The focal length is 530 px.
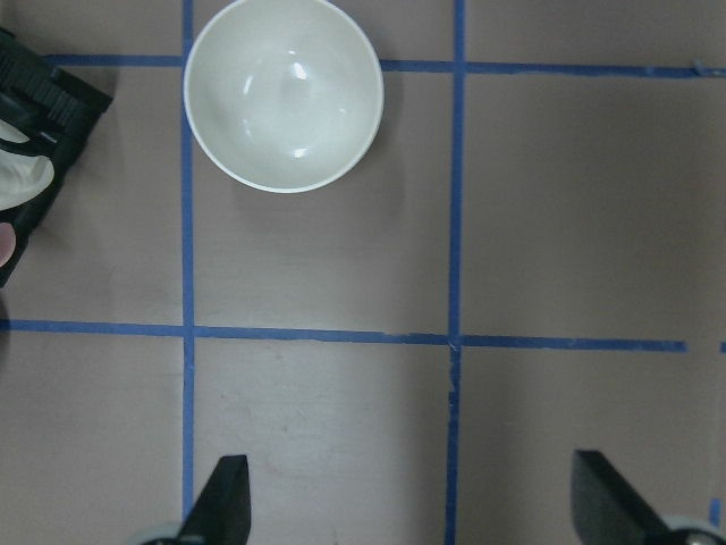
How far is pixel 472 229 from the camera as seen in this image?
46.8cm

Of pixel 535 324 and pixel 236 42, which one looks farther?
pixel 535 324

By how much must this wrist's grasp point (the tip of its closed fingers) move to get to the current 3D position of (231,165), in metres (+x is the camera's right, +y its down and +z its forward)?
(-0.117, -0.143, 0.251)

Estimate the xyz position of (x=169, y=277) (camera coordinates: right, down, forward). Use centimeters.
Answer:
(-17.6, 0.3, 47.3)

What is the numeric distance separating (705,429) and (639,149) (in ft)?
0.854

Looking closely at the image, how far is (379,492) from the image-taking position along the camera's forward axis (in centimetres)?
48.1

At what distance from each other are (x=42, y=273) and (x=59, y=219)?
0.051m

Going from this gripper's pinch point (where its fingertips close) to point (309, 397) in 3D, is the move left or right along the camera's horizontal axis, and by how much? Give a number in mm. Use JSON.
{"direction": "left", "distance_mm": 64}

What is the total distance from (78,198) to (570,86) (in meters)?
0.446

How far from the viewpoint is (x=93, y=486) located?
1.584 feet

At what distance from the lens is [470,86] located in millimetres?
462

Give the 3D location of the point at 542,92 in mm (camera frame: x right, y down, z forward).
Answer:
(155, -160, 462)

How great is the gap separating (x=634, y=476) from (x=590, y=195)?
0.258m

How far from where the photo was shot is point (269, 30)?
421 mm

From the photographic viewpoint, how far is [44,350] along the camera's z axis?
47.7 cm

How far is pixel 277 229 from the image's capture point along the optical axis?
1.545ft

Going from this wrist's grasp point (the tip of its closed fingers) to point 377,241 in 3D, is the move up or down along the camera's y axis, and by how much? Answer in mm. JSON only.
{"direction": "up", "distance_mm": 87}

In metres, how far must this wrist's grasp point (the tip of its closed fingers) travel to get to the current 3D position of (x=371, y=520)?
0.363

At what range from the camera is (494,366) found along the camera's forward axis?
474 millimetres

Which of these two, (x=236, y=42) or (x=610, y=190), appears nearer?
(x=236, y=42)

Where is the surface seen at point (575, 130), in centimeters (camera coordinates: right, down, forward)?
(18.5, -12.7, 46.3)

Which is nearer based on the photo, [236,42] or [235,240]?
[236,42]

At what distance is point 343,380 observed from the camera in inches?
18.75

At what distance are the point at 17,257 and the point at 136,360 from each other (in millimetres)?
138

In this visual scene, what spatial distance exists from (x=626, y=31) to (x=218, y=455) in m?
0.525
